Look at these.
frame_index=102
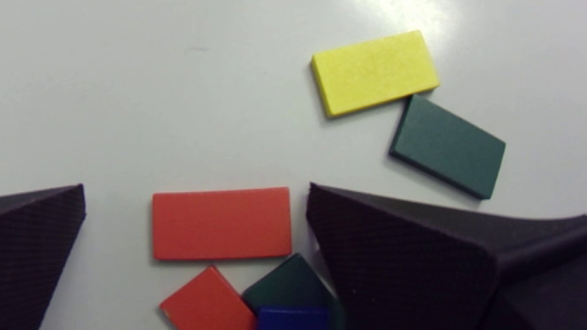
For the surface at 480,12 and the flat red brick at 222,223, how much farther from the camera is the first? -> Something like 2.2 cm.
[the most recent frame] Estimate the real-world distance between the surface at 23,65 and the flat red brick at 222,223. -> Around 9.5 cm, point to point.
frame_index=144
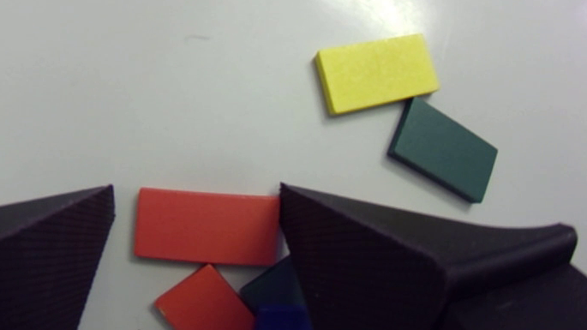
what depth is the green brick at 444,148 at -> 12.5 cm or so.
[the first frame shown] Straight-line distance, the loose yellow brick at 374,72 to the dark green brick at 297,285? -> ~7.1 cm
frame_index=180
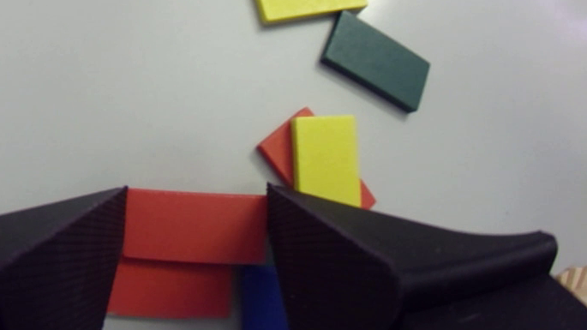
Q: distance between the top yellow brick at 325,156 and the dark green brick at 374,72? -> Around 3.8 cm, point to point.
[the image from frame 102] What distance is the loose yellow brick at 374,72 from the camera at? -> Maybe 12.4 cm.
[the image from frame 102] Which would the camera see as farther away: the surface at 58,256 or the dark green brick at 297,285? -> Looks like the dark green brick at 297,285.
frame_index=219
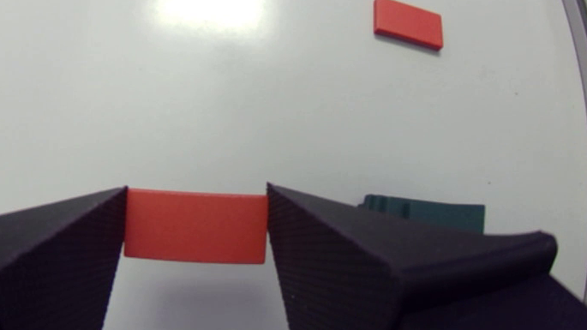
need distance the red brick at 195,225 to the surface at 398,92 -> Approximately 11.9 cm.
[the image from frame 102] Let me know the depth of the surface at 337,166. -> Roughly 12.5 cm.
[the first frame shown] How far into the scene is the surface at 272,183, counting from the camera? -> Approximately 12.2 cm.
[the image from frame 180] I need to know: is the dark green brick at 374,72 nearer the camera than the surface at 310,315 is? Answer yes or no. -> no
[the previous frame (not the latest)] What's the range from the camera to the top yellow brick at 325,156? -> It's roughly 12.2 cm from the lens.
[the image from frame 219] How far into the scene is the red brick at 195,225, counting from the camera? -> Roughly 13.8 cm.
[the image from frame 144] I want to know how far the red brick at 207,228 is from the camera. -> 11.0 cm.
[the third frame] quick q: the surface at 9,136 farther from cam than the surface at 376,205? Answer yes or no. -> no
